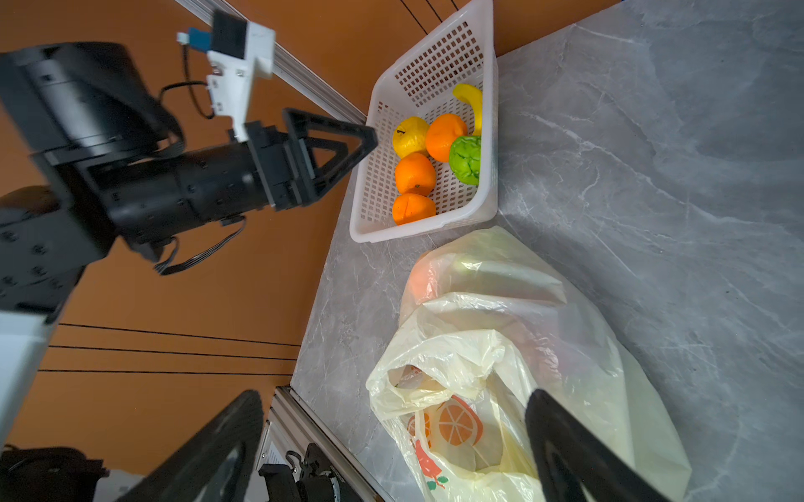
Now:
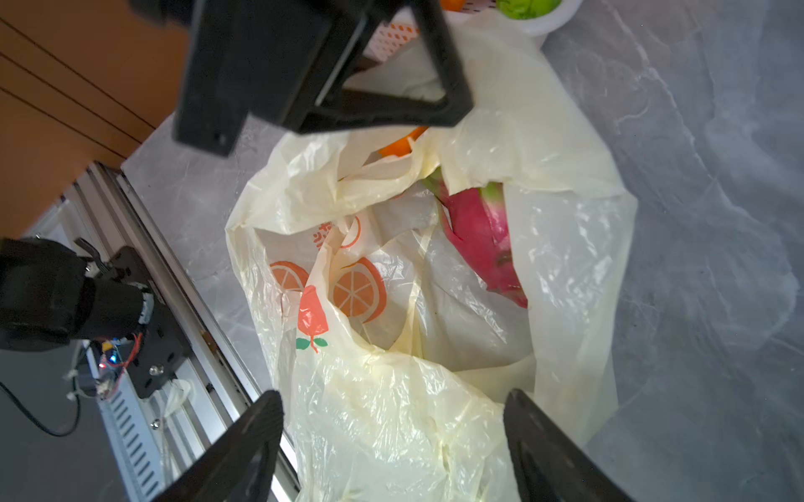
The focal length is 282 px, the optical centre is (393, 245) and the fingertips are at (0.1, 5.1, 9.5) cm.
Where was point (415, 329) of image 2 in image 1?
[508, 441]
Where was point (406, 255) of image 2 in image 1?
[479, 379]
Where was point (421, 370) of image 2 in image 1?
[513, 482]
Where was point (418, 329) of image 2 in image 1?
[511, 441]
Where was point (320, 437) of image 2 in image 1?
out of view
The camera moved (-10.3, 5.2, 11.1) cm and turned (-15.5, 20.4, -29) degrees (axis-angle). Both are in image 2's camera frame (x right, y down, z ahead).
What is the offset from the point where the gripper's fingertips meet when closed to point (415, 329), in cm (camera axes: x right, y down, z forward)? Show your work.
Match in image 1: (508, 441)
Lens distortion: small, but non-square pixels can throw off triangulation
Estimated depth ≈ 26.0 cm
Right of the camera ≈ 2.1 cm
Down from the camera ≈ 7.2 cm
Offset = (right, down, depth) - fingertips = (2.1, 7.2, 26.0) - (0.1, 5.1, 9.5) = (2.0, 2.1, 16.5) cm
Between the fingers? no
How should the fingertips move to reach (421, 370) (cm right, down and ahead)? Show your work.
Match in image 1: (513, 482)
Lens distortion: small, but non-square pixels can throw off triangulation
Estimated depth ≈ 19.0 cm
Right of the camera ≈ 1.9 cm
Down from the camera ≈ 7.9 cm
Offset = (right, down, depth) - fingertips = (1.9, 7.9, 19.0) - (0.1, 5.1, 9.5) = (1.8, 2.8, 9.5) cm
Between the fingers? no
